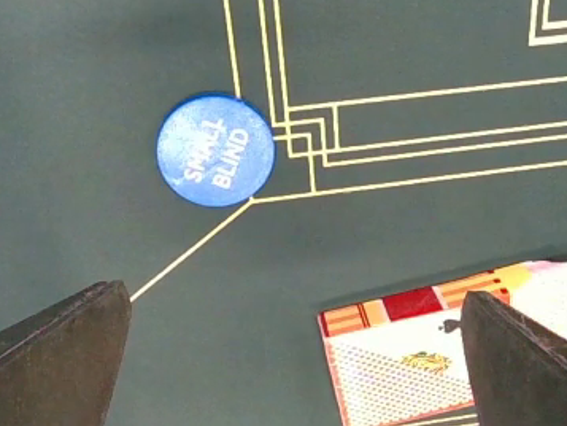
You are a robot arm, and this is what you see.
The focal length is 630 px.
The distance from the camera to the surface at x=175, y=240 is 11 inches.
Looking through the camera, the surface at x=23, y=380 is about 4 inches away.
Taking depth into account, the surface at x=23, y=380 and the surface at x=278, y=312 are 8 inches apart.
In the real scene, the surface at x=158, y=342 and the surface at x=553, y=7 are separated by 9 inches, point to point.
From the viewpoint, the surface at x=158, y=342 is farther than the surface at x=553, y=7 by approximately 2 inches.
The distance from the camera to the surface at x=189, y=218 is 11 inches.
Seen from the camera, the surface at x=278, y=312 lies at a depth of 12 inches.
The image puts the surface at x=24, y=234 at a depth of 11 inches.
